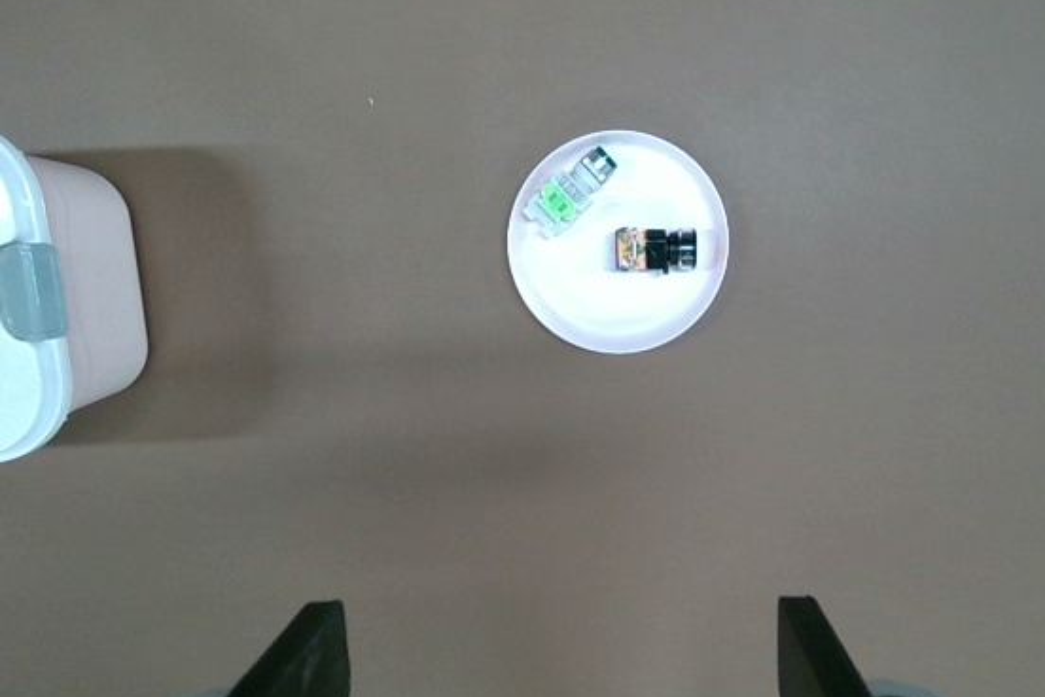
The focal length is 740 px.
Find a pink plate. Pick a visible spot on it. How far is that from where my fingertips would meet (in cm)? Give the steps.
Where the fingertips would meet: pixel (561, 612), depth ≈ 16.4 cm
Pink plate: pixel (606, 315), depth ≈ 63.3 cm
Ahead = object depth − fingertip depth = 63.3 − 16.4 = 46.9 cm
Right of the fingertips ≈ 0.8 cm
Down from the fingertips ≈ -8.6 cm
Distance = √(ahead² + right² + down²) = √(46.9² + 0.8² + (-8.6)²) = 47.7 cm
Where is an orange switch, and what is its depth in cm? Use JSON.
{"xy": [657, 247], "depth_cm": 61.2}
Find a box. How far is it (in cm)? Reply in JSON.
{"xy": [59, 305], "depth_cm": 50.1}
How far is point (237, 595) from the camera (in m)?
0.682
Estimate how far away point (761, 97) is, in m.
0.606
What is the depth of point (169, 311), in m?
0.643
